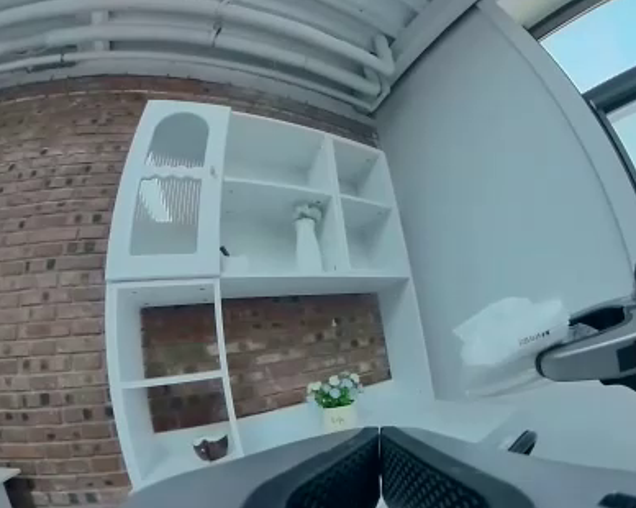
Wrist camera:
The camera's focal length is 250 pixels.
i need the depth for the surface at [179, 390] Around 75.9 centimetres.
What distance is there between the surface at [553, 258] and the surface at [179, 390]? That's roughly 142.4 centimetres.
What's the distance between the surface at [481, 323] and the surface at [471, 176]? It's about 108.6 centimetres.
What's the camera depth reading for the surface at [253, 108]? It's about 139.1 centimetres away.
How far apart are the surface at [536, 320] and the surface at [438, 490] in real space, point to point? Estimated: 16.8 centimetres.
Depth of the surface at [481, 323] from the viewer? Around 18.9 centimetres.
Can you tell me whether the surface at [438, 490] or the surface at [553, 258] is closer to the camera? It looks like the surface at [438, 490] is nearer.
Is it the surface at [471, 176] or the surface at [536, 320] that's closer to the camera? The surface at [536, 320] is closer to the camera.
